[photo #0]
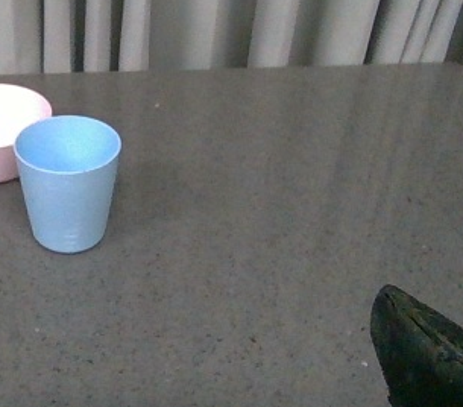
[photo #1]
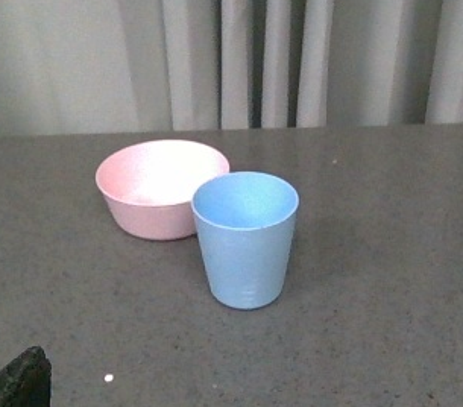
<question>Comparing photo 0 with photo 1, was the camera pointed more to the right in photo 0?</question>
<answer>yes</answer>
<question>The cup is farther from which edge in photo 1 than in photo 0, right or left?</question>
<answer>left</answer>
